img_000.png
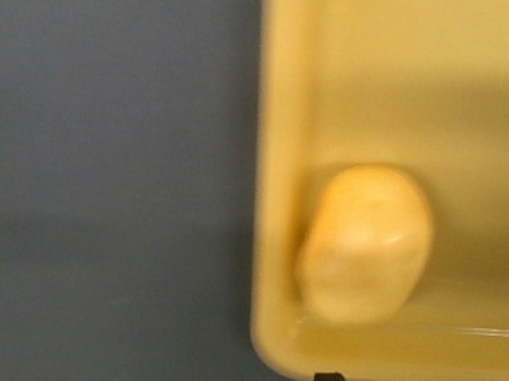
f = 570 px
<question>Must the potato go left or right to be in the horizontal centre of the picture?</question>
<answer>Left</answer>
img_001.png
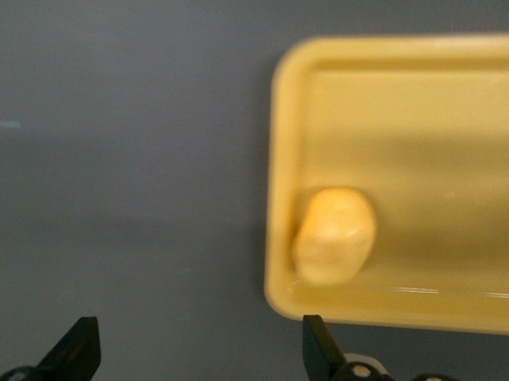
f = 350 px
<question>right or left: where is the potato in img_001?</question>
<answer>Right</answer>
